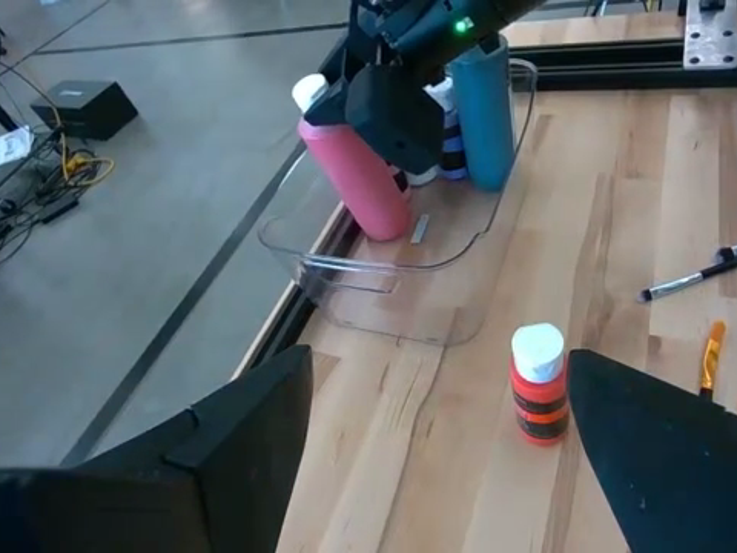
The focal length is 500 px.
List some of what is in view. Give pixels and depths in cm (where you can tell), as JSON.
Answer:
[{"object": "clear tray", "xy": [407, 284]}, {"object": "pink bottle", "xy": [358, 183], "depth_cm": 43.2}]

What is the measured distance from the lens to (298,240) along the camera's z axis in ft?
1.651

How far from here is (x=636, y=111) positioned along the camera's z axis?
0.509 metres

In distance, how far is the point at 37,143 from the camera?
2836mm

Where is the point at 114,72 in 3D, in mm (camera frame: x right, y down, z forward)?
(-1785, -1433, 3592)

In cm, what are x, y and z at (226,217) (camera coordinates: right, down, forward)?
(-59.2, -24.7, 211.9)

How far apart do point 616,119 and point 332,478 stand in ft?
1.479

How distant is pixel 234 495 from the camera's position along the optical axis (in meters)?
0.070

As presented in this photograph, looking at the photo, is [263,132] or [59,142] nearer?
[263,132]

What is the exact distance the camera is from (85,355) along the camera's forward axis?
5.933 ft

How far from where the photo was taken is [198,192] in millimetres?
2304

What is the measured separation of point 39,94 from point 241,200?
2206 millimetres

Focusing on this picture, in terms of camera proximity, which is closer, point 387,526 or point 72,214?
point 387,526

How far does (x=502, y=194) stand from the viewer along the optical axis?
18.97 inches

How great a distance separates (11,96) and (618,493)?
174.82 inches

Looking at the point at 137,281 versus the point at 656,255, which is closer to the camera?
the point at 656,255

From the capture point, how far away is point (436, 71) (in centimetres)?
32.5

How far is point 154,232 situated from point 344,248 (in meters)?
1.939
